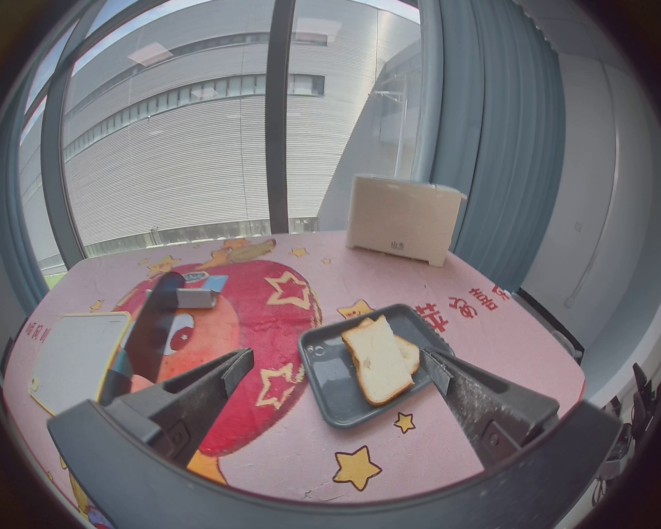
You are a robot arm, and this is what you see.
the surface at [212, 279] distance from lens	27.9 cm.
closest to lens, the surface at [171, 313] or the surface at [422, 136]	The surface at [171, 313].
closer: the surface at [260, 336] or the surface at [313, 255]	The surface at [260, 336].
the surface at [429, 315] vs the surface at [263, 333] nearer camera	The surface at [263, 333].
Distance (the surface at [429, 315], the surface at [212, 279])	35.5 cm.
